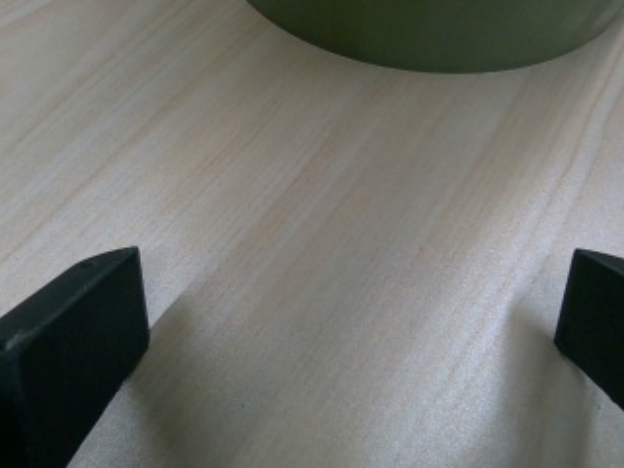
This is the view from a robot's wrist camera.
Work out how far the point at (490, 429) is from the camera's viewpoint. 9 centimetres.
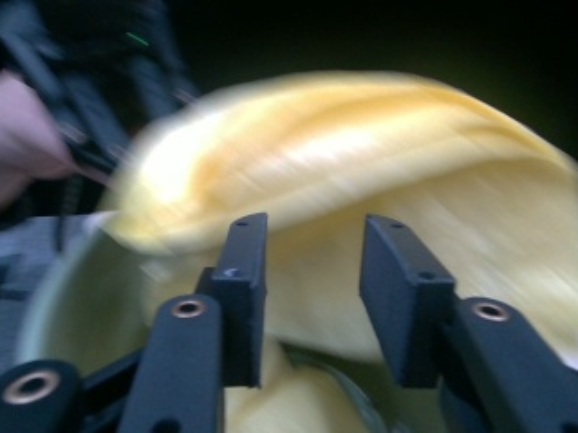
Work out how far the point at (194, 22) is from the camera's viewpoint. 102 centimetres.
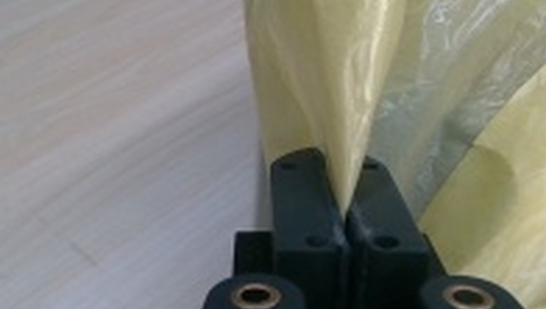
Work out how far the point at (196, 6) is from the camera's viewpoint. 49 centimetres.
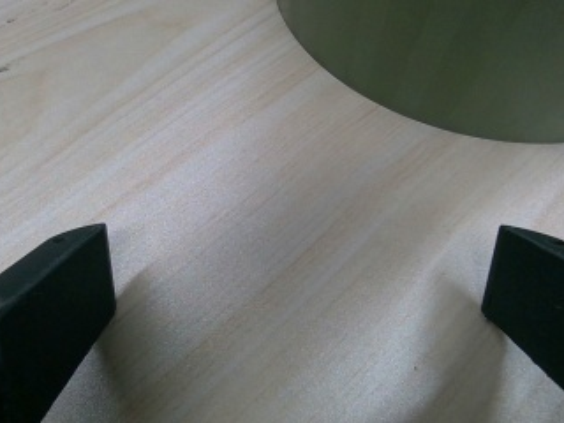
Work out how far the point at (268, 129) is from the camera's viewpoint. 12 centimetres.
